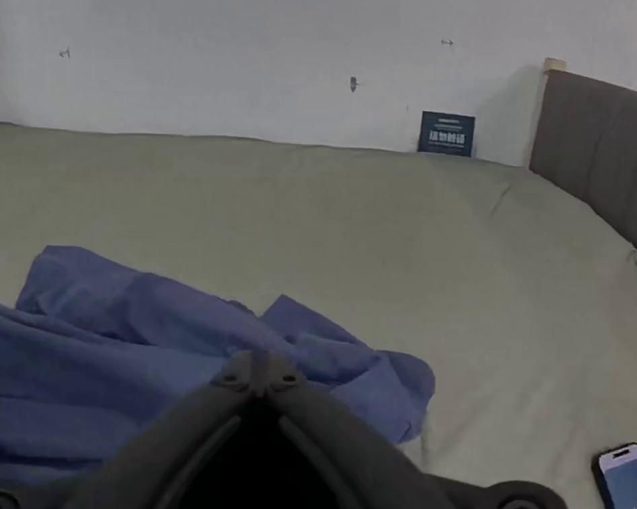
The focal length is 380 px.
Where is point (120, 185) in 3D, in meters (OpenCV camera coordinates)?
(-0.411, -0.135, 0.712)

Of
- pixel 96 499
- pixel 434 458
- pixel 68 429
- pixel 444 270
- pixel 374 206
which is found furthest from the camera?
pixel 374 206

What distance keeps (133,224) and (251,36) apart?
0.709 m

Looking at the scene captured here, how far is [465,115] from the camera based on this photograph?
3.564 ft

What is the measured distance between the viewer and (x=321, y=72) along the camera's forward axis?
3.365 feet

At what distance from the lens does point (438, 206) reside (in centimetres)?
74.9

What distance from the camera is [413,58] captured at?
3.283 feet

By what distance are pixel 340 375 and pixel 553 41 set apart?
121.8 centimetres

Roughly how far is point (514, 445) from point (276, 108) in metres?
1.036

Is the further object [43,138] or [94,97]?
[94,97]

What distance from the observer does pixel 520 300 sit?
50.0cm

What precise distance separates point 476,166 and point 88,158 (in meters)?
1.045

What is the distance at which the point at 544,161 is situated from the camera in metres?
0.962

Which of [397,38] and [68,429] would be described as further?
[397,38]

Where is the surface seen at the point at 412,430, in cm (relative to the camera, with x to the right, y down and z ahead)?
(8.9, 16.4, 33.0)

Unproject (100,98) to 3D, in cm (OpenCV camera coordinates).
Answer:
(-72.5, -50.7, 105.6)

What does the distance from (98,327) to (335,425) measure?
1.201ft

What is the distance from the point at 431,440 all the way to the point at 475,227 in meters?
0.452

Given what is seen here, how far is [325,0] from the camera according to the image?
914 millimetres

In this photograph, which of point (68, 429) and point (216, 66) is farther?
point (216, 66)

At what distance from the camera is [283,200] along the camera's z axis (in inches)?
28.55

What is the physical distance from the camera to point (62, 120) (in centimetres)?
109.2

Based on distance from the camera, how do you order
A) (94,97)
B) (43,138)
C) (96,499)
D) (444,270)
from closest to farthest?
(96,499) < (444,270) < (43,138) < (94,97)
